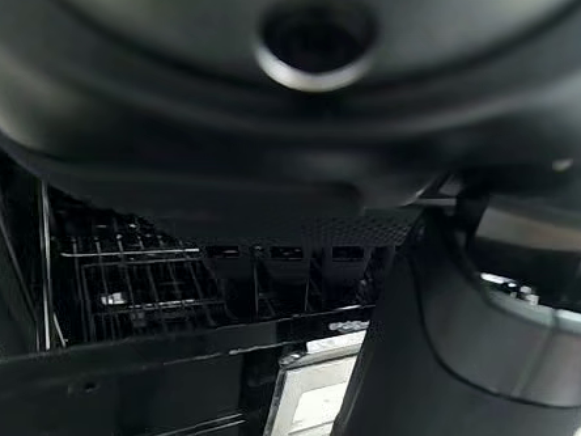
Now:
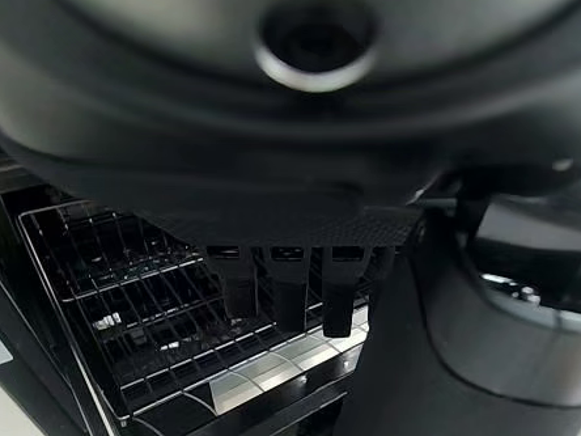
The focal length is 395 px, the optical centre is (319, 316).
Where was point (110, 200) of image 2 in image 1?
on the gripper
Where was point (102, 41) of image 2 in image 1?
on the gripper
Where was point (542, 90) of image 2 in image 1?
on the gripper
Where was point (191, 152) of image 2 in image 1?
on the gripper
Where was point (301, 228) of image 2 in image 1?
on the gripper
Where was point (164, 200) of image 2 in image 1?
on the gripper
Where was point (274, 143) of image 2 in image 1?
on the gripper
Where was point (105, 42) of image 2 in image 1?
on the gripper
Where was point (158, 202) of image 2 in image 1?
on the gripper
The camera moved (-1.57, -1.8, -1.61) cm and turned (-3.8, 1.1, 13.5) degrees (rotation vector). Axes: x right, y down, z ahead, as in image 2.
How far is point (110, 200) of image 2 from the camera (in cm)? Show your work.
Match in image 1: it moves with the camera, so can't triangulate
Depth ≈ 6.0 cm
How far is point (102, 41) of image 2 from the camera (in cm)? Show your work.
Match in image 1: it moves with the camera, so can't triangulate
Depth ≈ 4.0 cm
